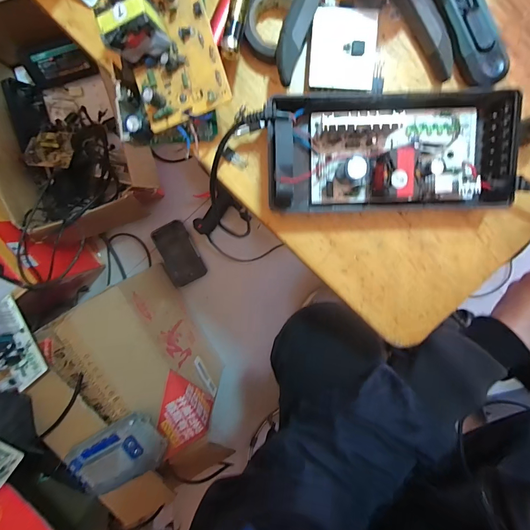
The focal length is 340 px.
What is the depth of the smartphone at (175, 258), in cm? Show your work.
Opposite edges: (163, 225), (192, 282)
Real size parallel to the image plane ≈ 16.1 cm
Size in pixels = √((192 - 163)² + (282 - 225)²) = 64 px
Depth = focal length × real size / size in pixels = 340 × 16.1 / 64 = 85.5 cm
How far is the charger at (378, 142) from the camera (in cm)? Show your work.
Opposite edges: (269, 155), (518, 147)
Real size parallel to the image plane ≈ 18.5 cm
Size in pixels = √((518 - 269)² + (155 - 147)²) = 249 px
Depth = focal length × real size / size in pixels = 340 × 18.5 / 249 = 25.3 cm
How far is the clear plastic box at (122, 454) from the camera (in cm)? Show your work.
Opposite edges: (75, 476), (160, 433)
Real size parallel to the image plane ≈ 15.8 cm
Size in pixels = √((160 - 75)² + (476 - 433)²) = 95 px
Depth = focal length × real size / size in pixels = 340 × 15.8 / 95 = 56.5 cm
